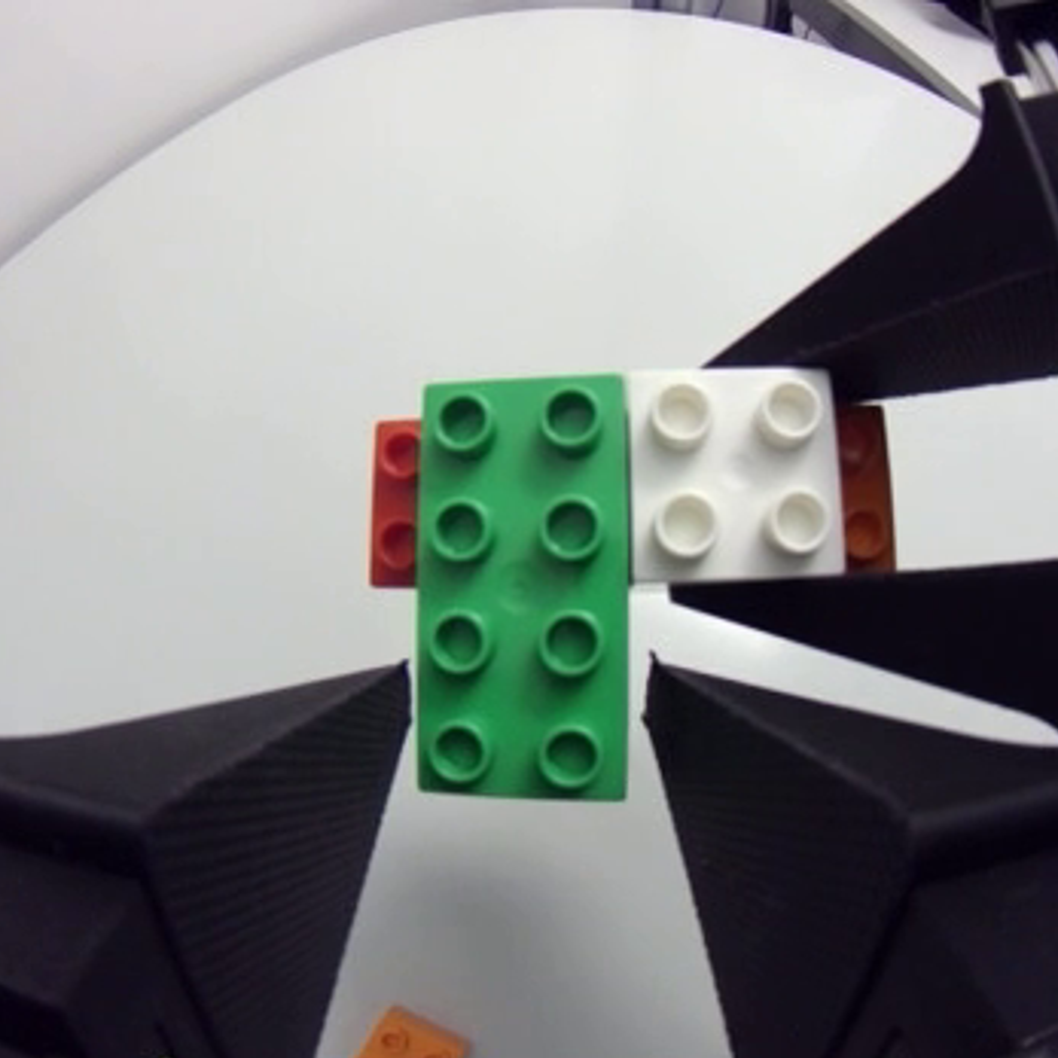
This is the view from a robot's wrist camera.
How wide is the long green plastic brick seen at x=525, y=443 from the gripper's point of view? Report lengths in cm. Format: JSON
=> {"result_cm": 2.9}
What is the real-world size of the long green plastic brick seen at x=525, y=443 at its longest? Report lengths in cm. Format: JSON
=> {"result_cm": 5.9}
Could you estimate how far the small orange brick seen at x=410, y=1047 is from the camera? Report lengths in cm. Format: JSON
=> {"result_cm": 17.8}
